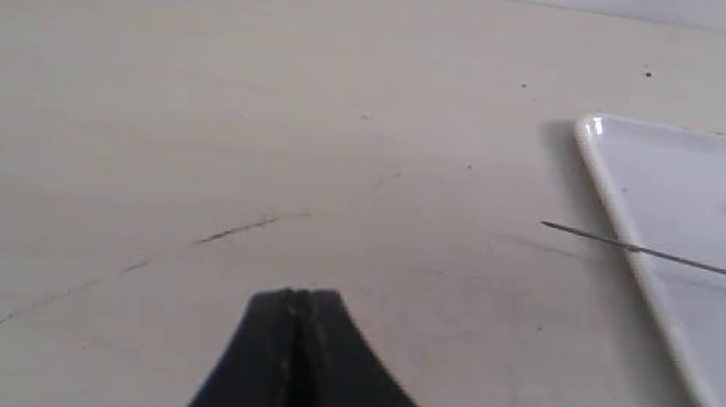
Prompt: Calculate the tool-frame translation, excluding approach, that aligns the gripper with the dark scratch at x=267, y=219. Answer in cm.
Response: 1.1 cm to the left / 10.2 cm down.

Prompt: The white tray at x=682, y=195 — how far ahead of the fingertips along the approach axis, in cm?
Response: 33.2 cm.

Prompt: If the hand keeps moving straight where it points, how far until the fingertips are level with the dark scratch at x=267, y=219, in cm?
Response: 25.4 cm.

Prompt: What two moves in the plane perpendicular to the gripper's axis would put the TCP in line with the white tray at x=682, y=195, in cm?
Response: 24.6 cm to the right / 12.3 cm down.

